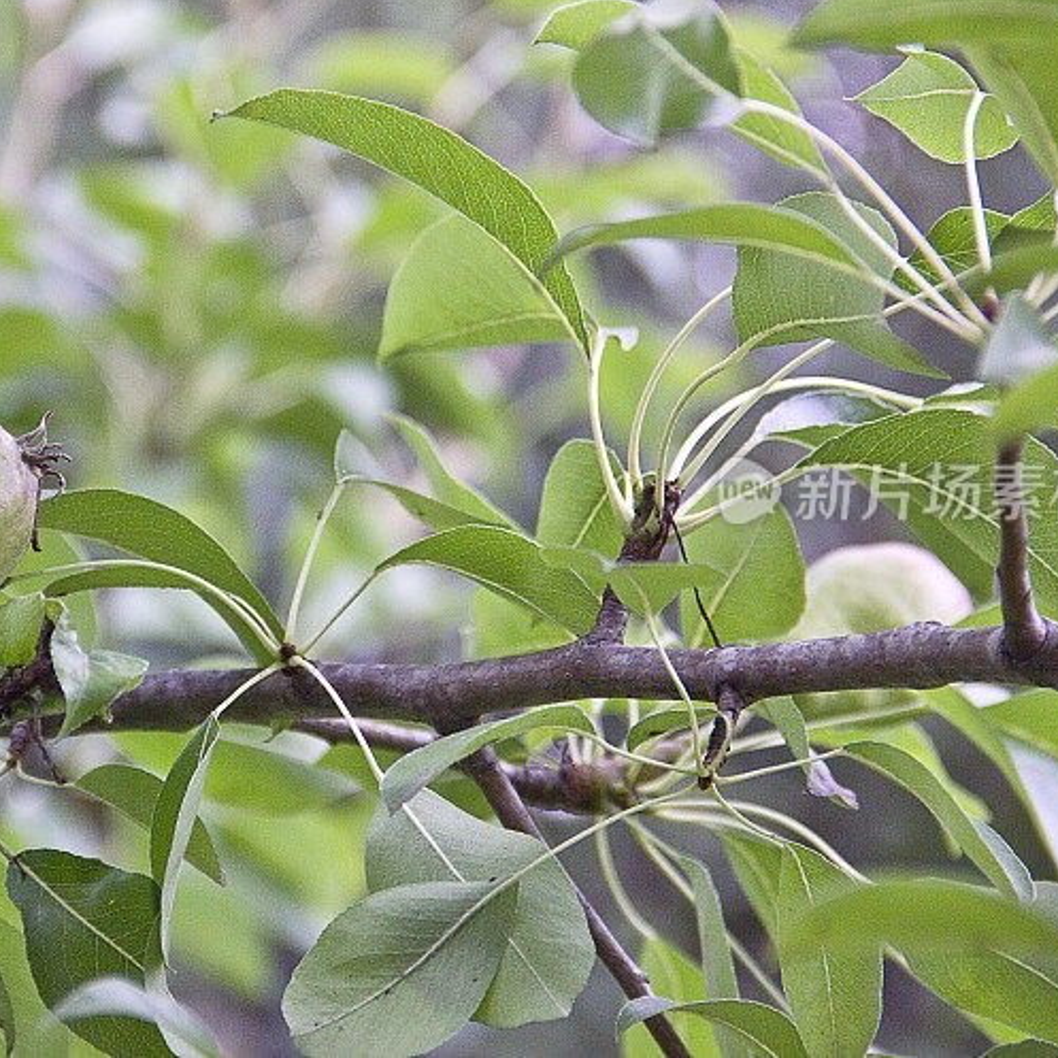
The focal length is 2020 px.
Guess how far the green leaf at column 431, row 171 is from the lens. Use cm. Return JSON.
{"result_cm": 36.3}
How long does the green leaf at column 431, row 171 measure from end to end? Use cm. Return JSON.
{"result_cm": 6.8}
